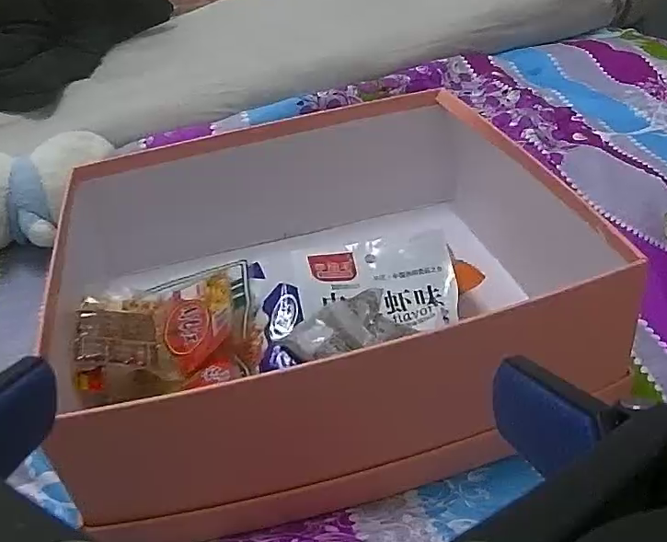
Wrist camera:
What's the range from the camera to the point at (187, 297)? That's 47.7 cm.
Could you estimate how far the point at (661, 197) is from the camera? Close to 54.3 cm.
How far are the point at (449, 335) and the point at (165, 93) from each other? Roughly 59.0 cm.
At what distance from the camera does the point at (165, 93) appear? It's 79.8 cm away.
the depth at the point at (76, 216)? About 51.7 cm.
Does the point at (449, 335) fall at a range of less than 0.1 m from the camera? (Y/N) N
